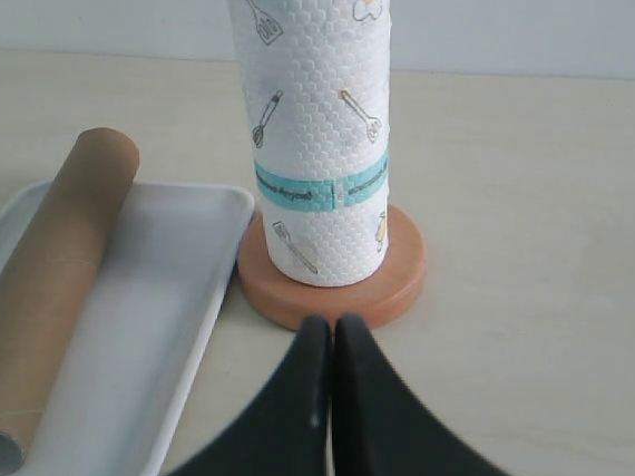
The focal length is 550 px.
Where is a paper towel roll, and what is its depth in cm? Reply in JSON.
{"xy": [316, 132], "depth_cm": 25.6}
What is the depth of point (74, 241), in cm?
33.5
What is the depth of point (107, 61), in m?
0.704
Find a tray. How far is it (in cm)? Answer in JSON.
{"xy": [162, 298], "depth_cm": 36.1}
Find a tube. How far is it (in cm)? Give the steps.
Location: (51, 263)
Edges: (4, 265), (87, 297)
Size in pixels = sqrt((87 - 4)^2 + (297 - 265)^2) = 89 px
Actual size ≈ 5.0 cm
Distance from the camera = focal length * actual size / size in pixels = 550 * 5.0 / 89 = 30.9 cm
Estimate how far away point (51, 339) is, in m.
0.292
